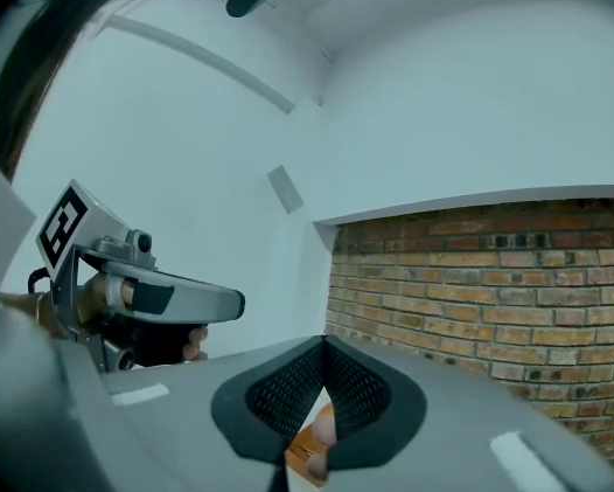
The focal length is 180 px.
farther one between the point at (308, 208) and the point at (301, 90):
the point at (301, 90)
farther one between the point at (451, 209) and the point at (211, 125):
the point at (211, 125)
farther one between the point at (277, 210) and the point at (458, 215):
the point at (277, 210)
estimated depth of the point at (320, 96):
1080 millimeters
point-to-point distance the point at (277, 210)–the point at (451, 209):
793 millimeters
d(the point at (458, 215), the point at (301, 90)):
1230 millimeters
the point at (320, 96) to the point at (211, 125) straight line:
842 millimeters
